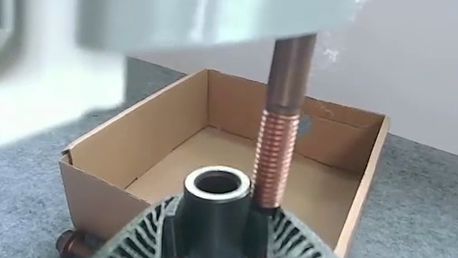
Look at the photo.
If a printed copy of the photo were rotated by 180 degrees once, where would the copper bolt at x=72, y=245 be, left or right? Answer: Right
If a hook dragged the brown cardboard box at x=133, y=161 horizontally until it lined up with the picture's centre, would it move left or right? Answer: Right
